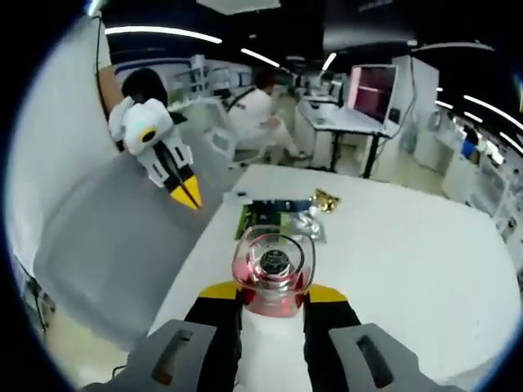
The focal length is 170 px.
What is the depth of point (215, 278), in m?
0.234
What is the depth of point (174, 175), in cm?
23.3
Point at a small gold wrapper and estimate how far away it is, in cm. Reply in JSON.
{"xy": [325, 202], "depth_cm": 37.1}
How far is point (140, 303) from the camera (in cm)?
17.7
